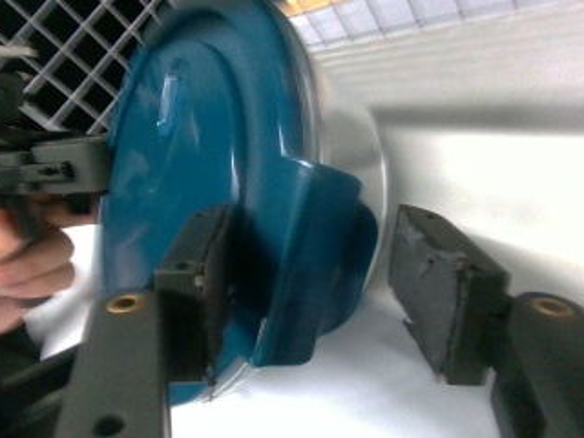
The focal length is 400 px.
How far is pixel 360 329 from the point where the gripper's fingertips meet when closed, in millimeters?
69

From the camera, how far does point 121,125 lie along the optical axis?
0.665 feet

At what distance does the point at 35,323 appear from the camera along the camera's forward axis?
34.4 centimetres

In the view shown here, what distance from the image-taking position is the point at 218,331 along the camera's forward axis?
0.085 metres

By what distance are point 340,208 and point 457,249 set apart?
0.087ft

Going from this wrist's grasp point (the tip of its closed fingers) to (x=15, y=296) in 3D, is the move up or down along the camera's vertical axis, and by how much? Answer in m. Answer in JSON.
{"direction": "down", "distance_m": 0.044}

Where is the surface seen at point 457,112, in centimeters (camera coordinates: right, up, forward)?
(7.3, 4.8, 18.0)

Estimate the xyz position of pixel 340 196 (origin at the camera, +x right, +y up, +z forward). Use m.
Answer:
(0.011, 0.005, 0.092)

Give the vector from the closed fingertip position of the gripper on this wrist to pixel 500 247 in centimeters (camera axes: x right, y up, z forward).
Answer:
(6.7, -0.3, 2.4)

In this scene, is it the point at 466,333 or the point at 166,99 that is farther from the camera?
the point at 166,99

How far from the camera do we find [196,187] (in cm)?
13.9

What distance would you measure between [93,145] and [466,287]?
0.593 feet

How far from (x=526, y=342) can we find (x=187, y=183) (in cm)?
11.8

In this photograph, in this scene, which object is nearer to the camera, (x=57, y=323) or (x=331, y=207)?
(x=331, y=207)

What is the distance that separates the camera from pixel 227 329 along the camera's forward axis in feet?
0.354

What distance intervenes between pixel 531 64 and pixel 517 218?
0.250 ft

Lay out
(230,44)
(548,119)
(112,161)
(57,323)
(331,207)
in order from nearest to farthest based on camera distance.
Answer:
1. (331,207)
2. (230,44)
3. (548,119)
4. (112,161)
5. (57,323)

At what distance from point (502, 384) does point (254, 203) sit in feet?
0.208

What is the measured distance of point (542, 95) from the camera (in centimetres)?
15.9

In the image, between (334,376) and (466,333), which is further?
(334,376)

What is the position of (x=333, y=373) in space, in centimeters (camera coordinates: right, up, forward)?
(1.6, -6.2, 16.0)

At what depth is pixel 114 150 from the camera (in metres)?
0.206

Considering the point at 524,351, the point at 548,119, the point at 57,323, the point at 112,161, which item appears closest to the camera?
the point at 524,351

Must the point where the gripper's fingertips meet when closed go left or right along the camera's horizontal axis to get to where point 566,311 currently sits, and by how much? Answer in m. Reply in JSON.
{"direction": "right", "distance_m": 0.043}

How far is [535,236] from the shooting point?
13.2cm

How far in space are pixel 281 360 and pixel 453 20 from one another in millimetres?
209

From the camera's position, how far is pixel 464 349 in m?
0.075
